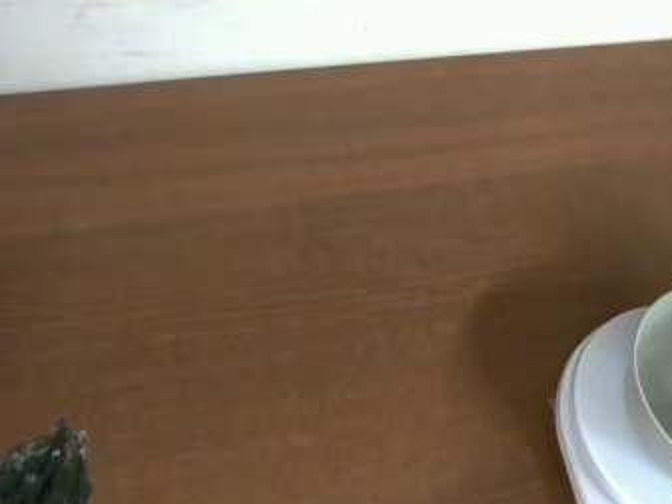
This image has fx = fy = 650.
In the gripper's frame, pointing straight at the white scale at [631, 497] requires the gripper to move down.
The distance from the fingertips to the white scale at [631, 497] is 11.7 in.
